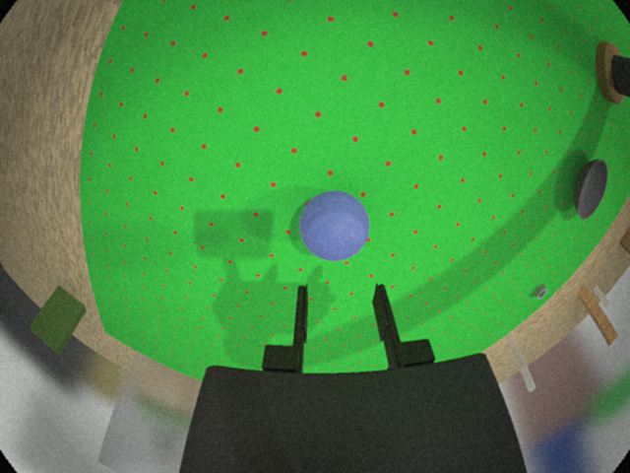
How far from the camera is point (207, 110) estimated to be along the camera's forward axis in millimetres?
162

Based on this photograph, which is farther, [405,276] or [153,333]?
[153,333]

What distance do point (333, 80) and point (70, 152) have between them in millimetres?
1444

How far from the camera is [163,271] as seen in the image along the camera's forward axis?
0.266 metres

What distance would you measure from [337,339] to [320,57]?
0.353 meters

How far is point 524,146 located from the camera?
0.164 metres

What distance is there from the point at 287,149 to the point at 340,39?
9.9 centimetres

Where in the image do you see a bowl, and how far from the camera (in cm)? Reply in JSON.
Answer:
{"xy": [578, 192], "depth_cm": 16.0}

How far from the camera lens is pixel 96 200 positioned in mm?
204

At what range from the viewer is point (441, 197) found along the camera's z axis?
0.203 metres

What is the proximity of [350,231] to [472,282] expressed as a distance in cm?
22.9

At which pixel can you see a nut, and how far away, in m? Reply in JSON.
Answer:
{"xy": [540, 291], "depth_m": 0.276}

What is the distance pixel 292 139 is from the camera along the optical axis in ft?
0.584

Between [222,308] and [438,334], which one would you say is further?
[438,334]

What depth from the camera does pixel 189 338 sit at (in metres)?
0.362

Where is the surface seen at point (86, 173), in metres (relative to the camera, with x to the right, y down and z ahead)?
(-0.278, -0.076, 0.183)

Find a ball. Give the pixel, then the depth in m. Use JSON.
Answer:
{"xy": [334, 226], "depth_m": 0.162}

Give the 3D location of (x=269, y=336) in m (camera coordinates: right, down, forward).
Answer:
(-0.070, 0.154, 0.337)

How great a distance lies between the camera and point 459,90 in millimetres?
145

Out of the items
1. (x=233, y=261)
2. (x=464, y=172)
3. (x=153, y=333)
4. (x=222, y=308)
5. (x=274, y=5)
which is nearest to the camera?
(x=274, y=5)
